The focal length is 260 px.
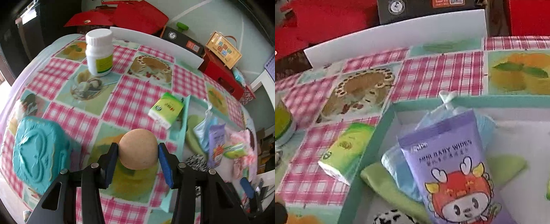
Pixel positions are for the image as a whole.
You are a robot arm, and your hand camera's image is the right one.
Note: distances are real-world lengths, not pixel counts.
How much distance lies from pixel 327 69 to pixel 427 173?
37.1 cm

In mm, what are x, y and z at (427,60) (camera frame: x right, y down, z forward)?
(19, -78, 387)

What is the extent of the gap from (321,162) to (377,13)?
0.350 metres

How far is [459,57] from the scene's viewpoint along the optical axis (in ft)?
1.209

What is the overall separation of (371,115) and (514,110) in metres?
0.176

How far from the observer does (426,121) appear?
23.3cm

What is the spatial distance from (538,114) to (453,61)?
0.166 meters

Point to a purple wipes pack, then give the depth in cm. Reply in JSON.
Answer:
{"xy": [458, 196], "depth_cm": 16.5}

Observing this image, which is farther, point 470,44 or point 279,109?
point 470,44

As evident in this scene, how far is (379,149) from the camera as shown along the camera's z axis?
0.250 m

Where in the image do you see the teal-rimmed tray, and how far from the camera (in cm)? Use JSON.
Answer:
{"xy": [364, 188], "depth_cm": 21.6}

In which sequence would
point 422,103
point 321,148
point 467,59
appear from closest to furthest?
1. point 422,103
2. point 321,148
3. point 467,59

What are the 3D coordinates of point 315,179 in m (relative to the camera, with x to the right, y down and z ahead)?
(-0.114, 0.070, 0.274)

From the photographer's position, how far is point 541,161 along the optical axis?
199mm

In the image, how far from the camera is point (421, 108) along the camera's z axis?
26.7 cm

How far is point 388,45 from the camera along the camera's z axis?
19.87 inches

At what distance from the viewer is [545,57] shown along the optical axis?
0.319 metres

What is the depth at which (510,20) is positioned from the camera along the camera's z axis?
0.450 m

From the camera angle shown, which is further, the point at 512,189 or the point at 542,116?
the point at 542,116
